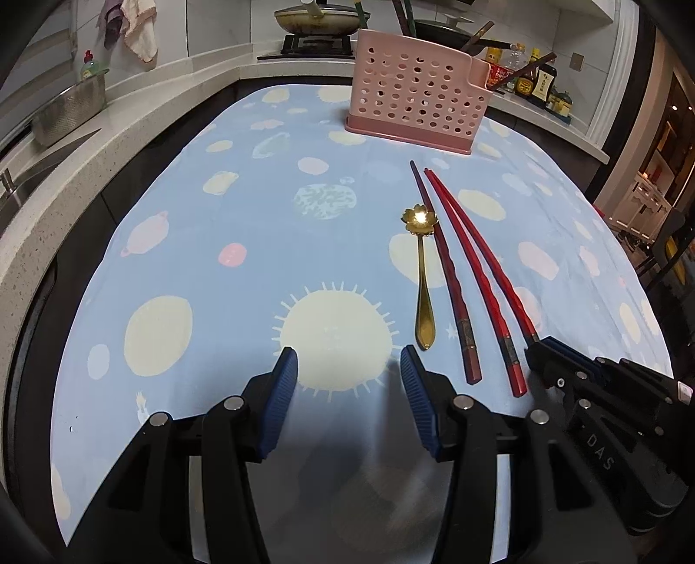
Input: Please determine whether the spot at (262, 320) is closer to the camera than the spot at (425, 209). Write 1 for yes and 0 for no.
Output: 1
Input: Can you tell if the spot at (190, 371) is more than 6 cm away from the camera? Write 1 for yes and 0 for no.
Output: 1
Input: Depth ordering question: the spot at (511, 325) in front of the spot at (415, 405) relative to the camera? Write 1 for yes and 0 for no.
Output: 0
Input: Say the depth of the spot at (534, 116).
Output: It's 54.0 cm away.
